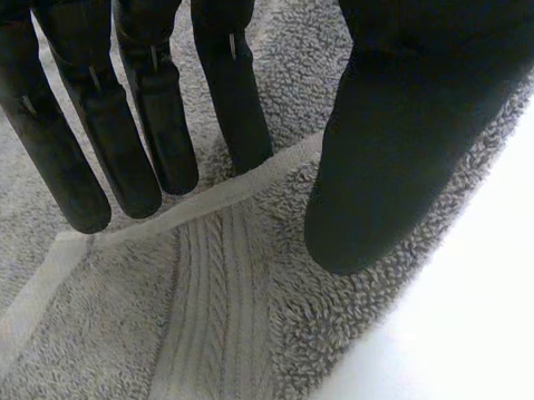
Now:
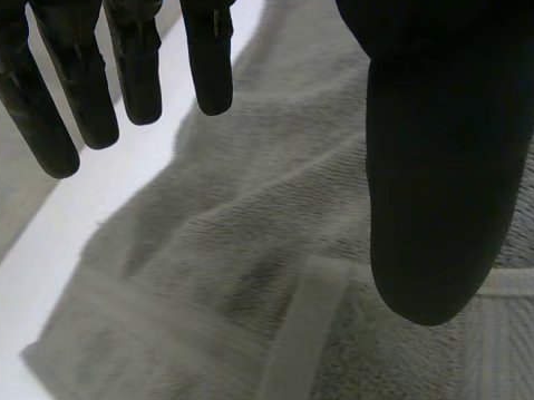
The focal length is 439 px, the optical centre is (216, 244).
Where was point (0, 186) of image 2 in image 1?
out of view
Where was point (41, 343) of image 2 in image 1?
out of view
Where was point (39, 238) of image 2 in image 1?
out of view
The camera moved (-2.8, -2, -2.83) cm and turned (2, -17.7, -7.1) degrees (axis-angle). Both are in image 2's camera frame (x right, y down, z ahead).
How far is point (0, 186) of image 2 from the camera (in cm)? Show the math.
In image 1: out of view, so can't triangulate
Depth: about 57.3 cm
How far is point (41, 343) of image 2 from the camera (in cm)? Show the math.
In image 1: out of view, so can't triangulate
Depth: about 44.6 cm
